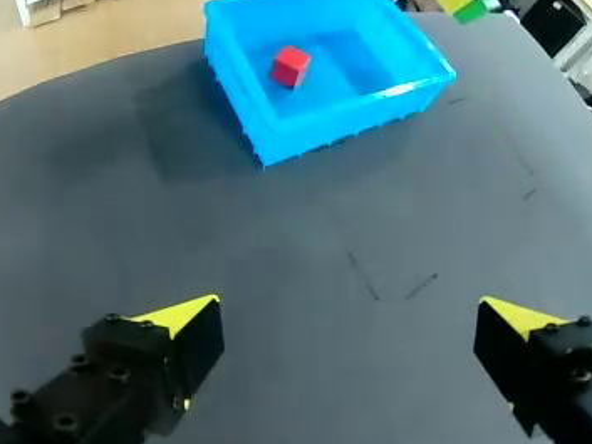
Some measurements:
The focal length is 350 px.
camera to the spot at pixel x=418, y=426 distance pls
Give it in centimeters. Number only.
25.4
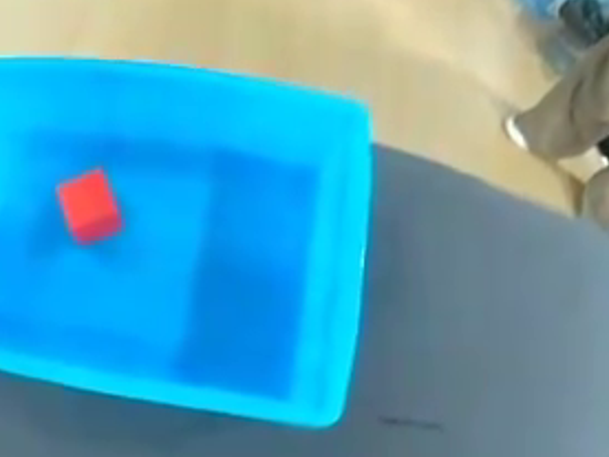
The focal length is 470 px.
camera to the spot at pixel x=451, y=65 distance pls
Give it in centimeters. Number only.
135.9
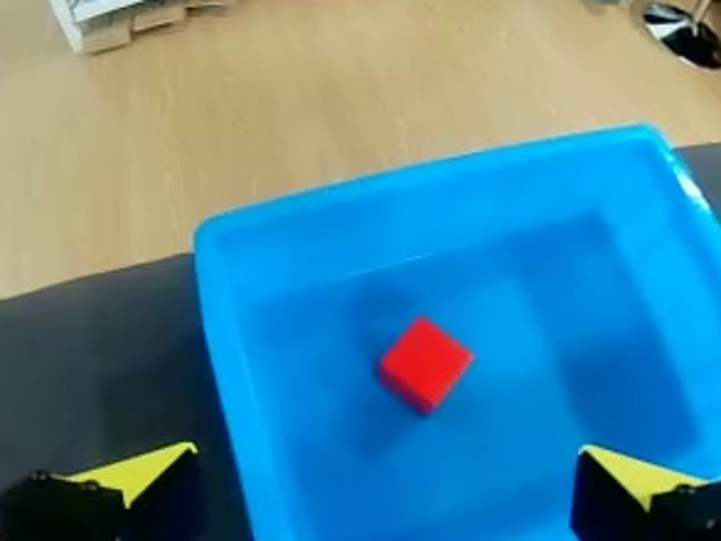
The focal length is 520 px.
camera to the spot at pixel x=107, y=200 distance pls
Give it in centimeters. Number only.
113.0
